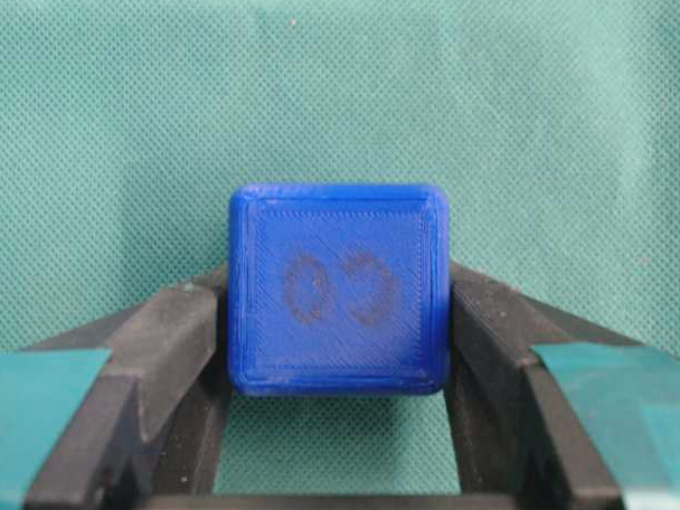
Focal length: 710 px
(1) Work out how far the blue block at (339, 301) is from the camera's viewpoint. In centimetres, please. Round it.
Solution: 13 cm.
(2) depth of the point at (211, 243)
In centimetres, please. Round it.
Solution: 17 cm.
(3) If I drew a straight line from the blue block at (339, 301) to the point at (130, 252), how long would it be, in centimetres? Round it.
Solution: 6 cm.
